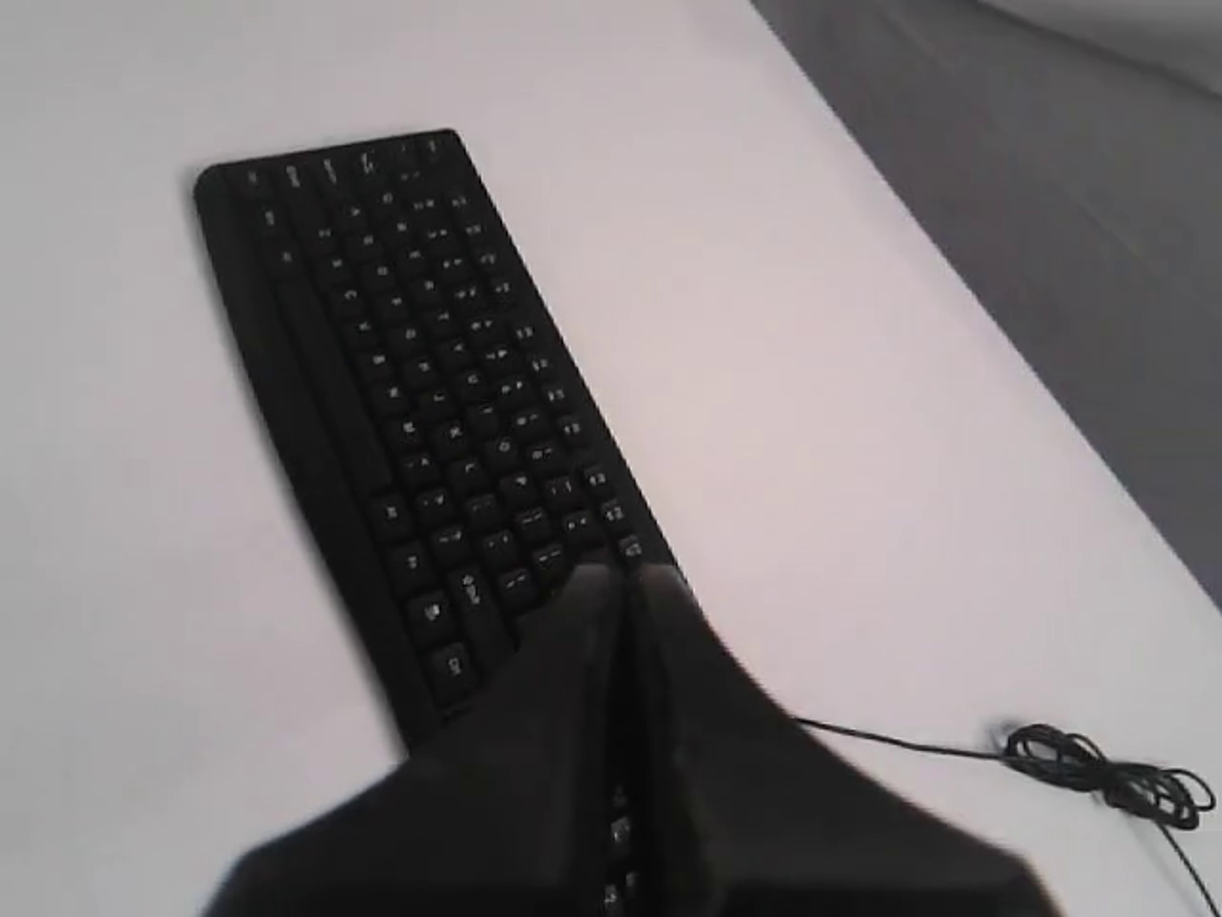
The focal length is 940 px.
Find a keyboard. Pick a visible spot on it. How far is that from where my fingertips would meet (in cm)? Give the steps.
Where the fingertips would meet: at (621, 684), depth ≈ 12.0 cm
Keyboard: at (451, 459), depth ≈ 43.2 cm
Ahead = object depth - fingertip depth = 43.2 - 12.0 = 31.2 cm
Right of the fingertips ≈ -7.4 cm
Down from the fingertips ≈ -1.6 cm
Straight-line distance = √(ahead² + right² + down²) = √(31.2² + (-7.4)² + (-1.6)²) = 32.1 cm
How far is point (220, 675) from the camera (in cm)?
38.0
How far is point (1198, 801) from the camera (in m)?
0.507
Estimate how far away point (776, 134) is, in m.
0.646
